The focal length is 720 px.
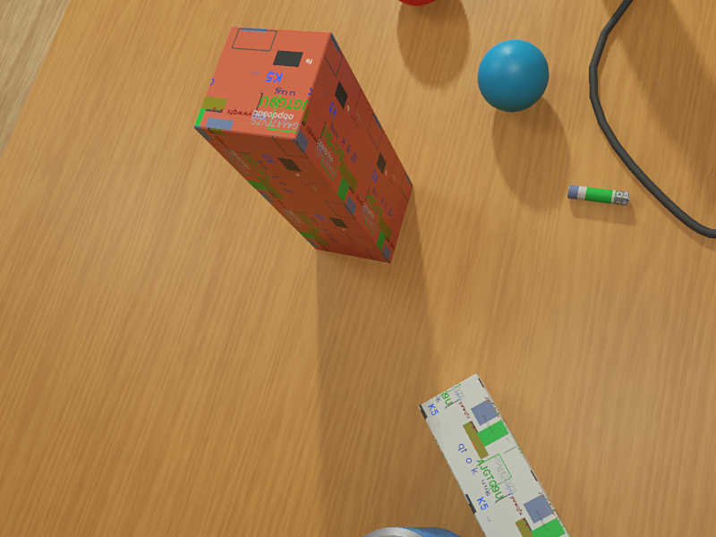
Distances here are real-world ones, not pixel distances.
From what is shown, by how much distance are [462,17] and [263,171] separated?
0.290m

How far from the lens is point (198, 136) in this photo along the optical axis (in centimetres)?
69.5

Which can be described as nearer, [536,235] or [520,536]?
[520,536]

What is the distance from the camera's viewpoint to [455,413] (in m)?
0.497

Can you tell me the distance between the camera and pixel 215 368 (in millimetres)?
607

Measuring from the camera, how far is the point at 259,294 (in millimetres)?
617

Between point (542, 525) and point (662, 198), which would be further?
point (662, 198)

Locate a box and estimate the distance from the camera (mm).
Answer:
[307, 139], 415 mm

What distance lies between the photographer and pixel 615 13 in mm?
596

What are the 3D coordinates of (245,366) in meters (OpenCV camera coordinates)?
(-0.094, 0.082, 0.599)

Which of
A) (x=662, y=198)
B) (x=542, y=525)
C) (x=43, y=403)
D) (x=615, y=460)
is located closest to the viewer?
(x=542, y=525)

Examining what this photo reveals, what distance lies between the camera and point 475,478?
47.9cm

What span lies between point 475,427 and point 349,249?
0.586 ft

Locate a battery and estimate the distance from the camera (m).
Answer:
(598,195), 0.545 m

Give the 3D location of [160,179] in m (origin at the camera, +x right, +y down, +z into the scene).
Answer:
(-0.190, -0.086, 0.691)

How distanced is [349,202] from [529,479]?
0.218 metres

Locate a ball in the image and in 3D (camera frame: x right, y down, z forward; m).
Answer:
[513, 75], at (0.120, -0.149, 0.553)

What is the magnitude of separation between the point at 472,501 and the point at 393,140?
31.0 centimetres

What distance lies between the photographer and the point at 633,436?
49.3 cm

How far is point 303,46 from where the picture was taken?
1.381 feet
